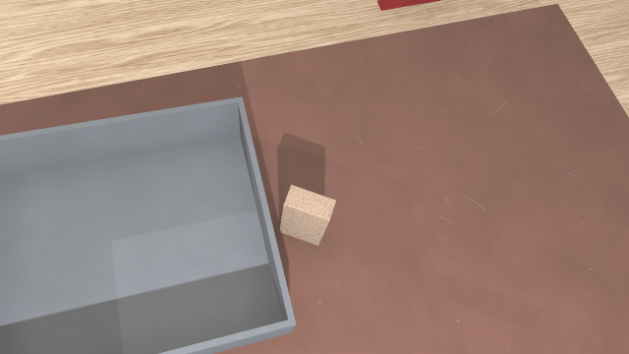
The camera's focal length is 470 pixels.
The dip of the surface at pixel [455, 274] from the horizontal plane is 0 degrees.
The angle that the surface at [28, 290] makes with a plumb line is 90 degrees.
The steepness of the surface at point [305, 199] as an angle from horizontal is 0 degrees.
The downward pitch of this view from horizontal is 66 degrees.
